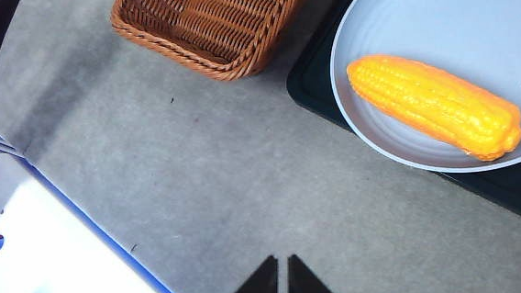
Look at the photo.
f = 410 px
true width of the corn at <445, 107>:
1.8 inches
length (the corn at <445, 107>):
5.3 inches
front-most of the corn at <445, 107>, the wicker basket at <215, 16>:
The corn
